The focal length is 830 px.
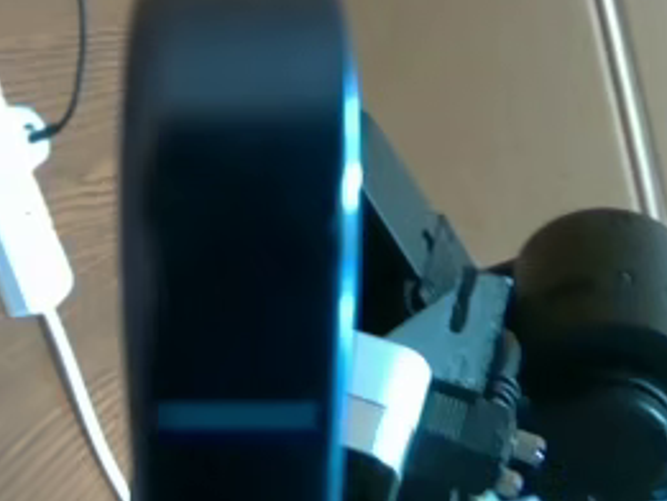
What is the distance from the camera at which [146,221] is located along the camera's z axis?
1.83 inches

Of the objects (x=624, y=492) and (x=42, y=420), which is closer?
(x=624, y=492)

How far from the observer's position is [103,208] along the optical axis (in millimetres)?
737

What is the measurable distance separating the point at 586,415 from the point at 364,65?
0.700 m

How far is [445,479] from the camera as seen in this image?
6.33 inches

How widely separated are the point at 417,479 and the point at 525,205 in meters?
0.746

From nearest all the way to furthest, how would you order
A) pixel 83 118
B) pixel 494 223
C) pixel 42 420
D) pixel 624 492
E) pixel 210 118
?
pixel 210 118 < pixel 624 492 < pixel 42 420 < pixel 83 118 < pixel 494 223

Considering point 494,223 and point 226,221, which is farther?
point 494,223

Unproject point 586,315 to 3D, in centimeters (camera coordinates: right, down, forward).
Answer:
(6.7, 1.8, 23.0)

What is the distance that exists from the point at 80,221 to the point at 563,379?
551 millimetres

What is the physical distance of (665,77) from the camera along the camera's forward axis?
0.813m

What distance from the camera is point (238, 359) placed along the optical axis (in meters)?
0.050

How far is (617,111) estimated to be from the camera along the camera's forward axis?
833 millimetres

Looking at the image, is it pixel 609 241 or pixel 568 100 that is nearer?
pixel 609 241

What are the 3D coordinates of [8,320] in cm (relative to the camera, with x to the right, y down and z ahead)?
(-24.2, 5.2, 59.6)

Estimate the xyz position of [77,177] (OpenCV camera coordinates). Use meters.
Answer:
(-0.225, -0.064, 0.710)

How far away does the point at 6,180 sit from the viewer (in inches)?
22.34

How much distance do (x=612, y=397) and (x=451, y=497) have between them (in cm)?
6.6

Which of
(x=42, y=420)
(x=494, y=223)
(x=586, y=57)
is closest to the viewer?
(x=42, y=420)

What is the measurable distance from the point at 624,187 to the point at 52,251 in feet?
1.818

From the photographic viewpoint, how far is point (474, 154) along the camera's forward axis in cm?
88.0

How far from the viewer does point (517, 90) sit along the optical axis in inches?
33.52

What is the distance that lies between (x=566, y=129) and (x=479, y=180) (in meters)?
0.098
